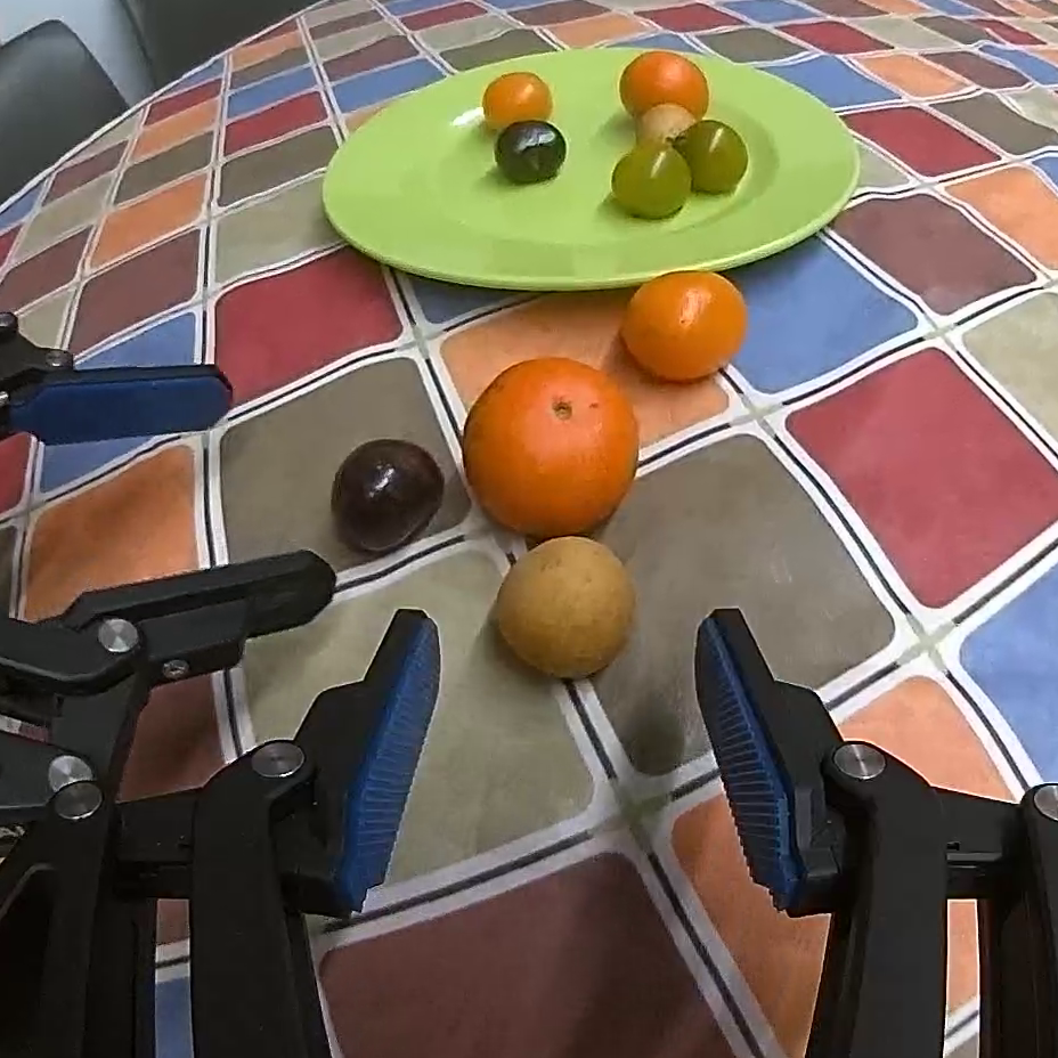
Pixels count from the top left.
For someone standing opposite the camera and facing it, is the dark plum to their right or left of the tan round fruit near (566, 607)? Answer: right
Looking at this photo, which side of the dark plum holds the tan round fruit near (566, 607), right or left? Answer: right
